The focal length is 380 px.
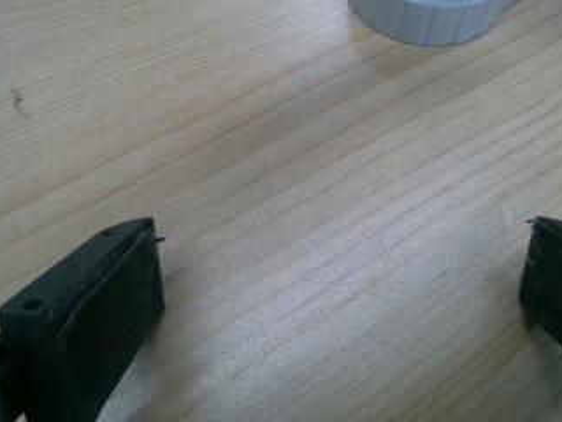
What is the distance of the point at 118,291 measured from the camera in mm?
71

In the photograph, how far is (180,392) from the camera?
8.9cm

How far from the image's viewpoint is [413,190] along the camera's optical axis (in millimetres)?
110

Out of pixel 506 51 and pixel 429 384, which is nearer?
pixel 429 384

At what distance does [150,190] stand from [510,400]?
0.108 m

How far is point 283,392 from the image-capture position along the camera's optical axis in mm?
88

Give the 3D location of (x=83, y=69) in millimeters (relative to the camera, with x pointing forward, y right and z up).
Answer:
(139, -71, 51)

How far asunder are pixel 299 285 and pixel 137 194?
0.055 meters

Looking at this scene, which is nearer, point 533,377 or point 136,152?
point 533,377

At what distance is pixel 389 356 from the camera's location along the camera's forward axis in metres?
0.090

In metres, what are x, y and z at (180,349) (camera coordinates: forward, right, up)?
(0.094, -0.024, -0.034)

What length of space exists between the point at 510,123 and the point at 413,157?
35 millimetres

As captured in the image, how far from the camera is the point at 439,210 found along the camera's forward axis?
4.18 inches

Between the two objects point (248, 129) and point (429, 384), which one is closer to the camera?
point (429, 384)

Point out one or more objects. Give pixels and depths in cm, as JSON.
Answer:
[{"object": "wooden desk", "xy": [278, 159], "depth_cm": 11.7}]

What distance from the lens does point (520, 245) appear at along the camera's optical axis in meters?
0.100

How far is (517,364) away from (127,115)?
133 millimetres

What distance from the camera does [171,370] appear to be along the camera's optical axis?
0.091 m
